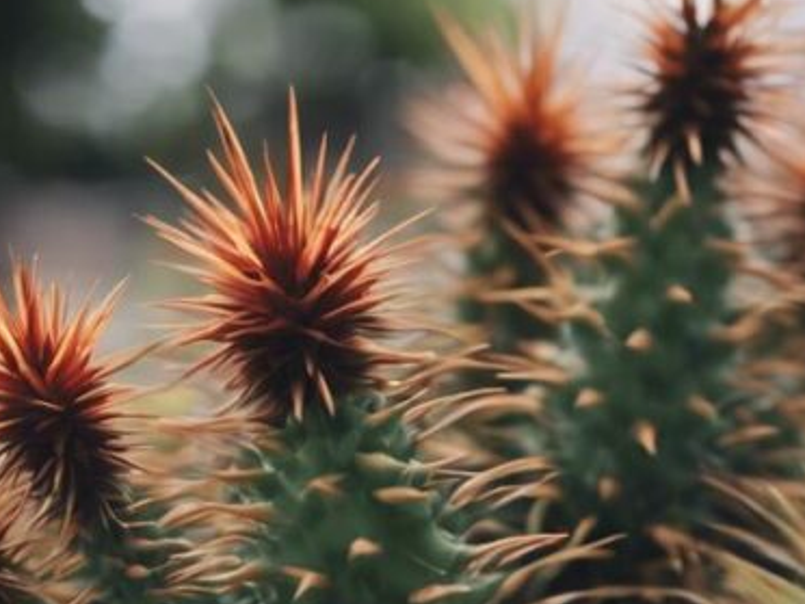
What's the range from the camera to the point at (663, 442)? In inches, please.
14.8
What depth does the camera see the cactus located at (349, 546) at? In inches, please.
12.6
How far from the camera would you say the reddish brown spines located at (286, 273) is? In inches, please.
12.5
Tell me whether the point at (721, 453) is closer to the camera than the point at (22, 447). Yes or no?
no
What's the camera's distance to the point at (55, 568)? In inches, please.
13.3
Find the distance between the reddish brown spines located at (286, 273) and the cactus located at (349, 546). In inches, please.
1.8
